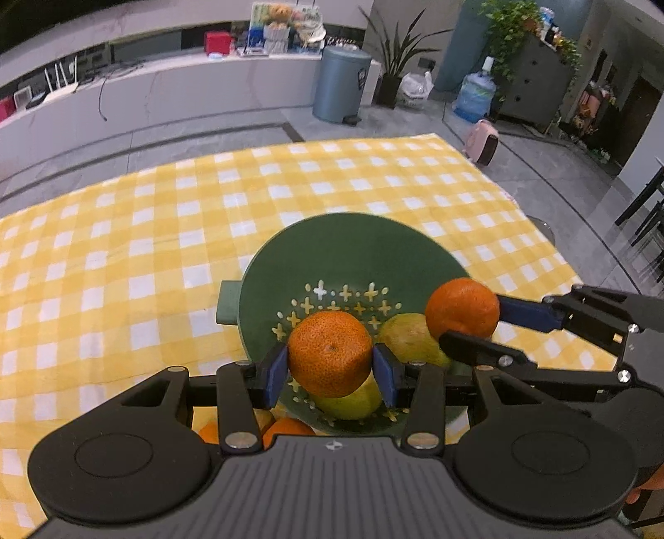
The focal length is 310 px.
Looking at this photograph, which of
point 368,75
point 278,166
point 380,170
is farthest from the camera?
point 368,75

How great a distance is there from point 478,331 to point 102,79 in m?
1.754

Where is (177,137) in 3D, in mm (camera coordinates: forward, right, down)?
(1212, -730, -660)

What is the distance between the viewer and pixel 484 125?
1396 mm

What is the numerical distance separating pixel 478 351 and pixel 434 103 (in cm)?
255.5

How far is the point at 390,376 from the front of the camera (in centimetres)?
11.3

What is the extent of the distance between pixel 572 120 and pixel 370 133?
4075 millimetres

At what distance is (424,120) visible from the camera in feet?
5.893

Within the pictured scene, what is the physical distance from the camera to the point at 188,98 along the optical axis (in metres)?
1.230

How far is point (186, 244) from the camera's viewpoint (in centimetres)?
32.5

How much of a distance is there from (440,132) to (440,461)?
6.647 feet

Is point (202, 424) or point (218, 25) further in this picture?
point (218, 25)

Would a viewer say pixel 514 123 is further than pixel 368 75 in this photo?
Yes

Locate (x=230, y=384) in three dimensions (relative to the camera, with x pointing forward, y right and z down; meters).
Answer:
(0.088, -0.032, 0.033)

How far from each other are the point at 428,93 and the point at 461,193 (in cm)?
176.4

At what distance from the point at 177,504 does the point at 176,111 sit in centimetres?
167.9

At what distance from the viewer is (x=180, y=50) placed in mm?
1217

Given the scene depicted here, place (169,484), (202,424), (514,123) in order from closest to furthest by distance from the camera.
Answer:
1. (169,484)
2. (202,424)
3. (514,123)

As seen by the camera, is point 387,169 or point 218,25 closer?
point 387,169

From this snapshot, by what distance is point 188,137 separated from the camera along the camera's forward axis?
1.221 metres

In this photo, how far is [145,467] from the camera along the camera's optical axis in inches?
1.75

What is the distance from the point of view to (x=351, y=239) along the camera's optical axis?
29.2 cm

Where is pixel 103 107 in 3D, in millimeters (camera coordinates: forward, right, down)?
(1005, -1102, -819)
